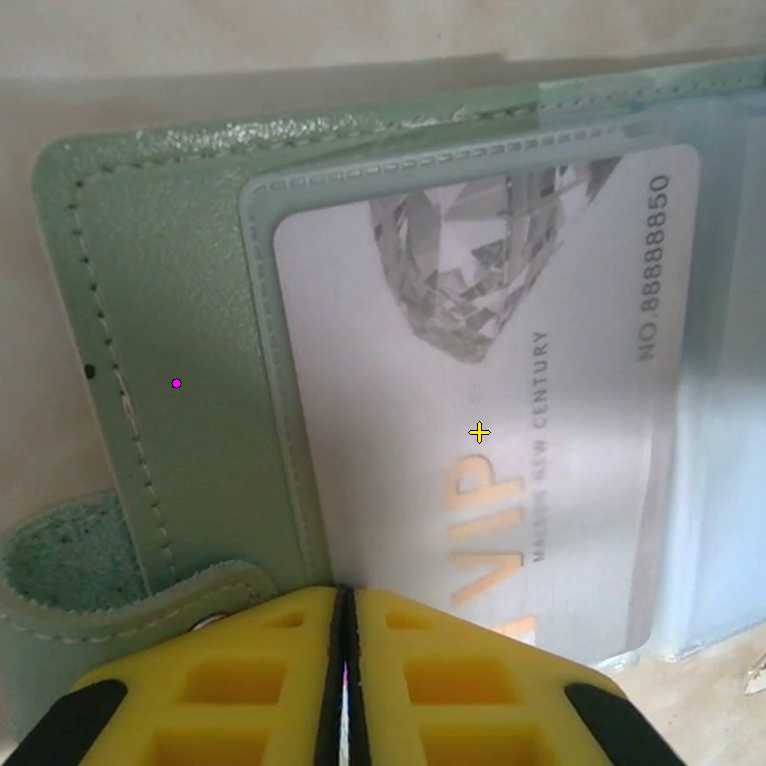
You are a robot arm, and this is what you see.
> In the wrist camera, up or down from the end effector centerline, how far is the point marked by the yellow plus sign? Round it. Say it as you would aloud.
Up three centimetres
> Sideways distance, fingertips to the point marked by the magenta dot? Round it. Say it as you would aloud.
Left two centimetres
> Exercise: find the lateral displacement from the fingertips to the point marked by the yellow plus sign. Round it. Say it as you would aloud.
Right two centimetres
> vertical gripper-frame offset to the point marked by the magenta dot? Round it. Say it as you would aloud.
Up four centimetres
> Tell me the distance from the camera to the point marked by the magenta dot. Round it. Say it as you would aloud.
Seven centimetres
